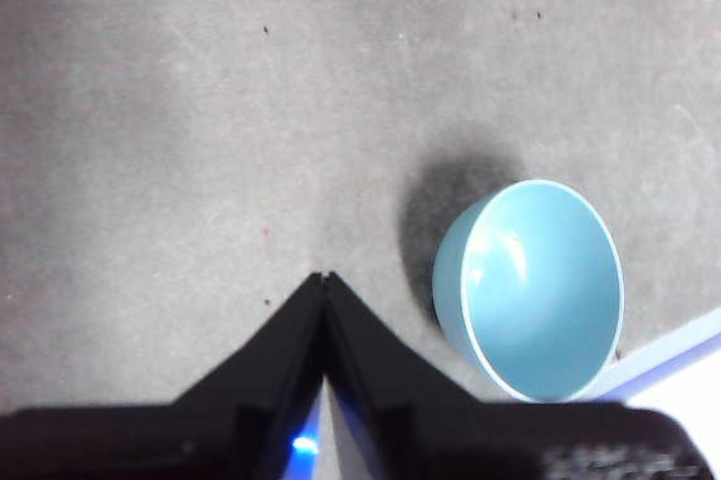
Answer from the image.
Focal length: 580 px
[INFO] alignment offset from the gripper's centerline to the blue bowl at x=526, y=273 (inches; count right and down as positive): [5.1, 4.7]
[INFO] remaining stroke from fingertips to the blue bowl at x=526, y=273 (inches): 8.8
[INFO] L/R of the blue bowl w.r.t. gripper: right
